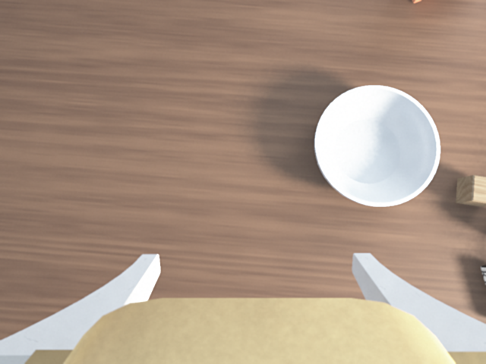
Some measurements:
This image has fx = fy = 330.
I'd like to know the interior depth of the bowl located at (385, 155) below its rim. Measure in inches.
1.0
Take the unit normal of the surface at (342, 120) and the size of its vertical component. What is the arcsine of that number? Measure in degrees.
60
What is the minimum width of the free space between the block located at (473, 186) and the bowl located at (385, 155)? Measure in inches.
1.4
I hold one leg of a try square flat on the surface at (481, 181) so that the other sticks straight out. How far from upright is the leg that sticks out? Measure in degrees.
1
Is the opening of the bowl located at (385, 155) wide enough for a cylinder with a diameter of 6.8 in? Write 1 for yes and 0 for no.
0
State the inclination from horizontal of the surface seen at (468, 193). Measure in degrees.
88
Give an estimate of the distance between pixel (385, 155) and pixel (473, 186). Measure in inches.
3.1
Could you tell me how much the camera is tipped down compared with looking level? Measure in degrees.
82
